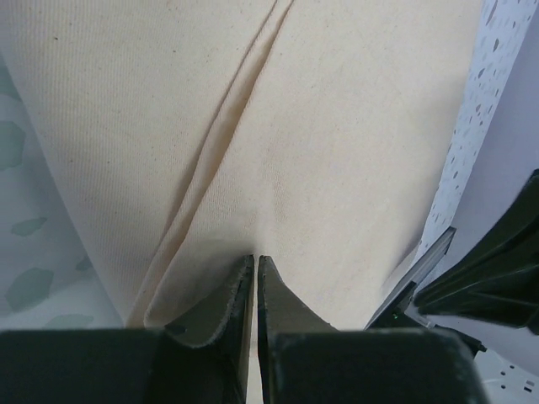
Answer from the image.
Prompt: What's the camera depth reading for the cloth located at column 212, row 132? [centimetres]
Response: 13.1 cm

Prompt: Sideways adjustment for the cloth located at column 212, row 132? [centimetres]
Response: left: 1.6 cm

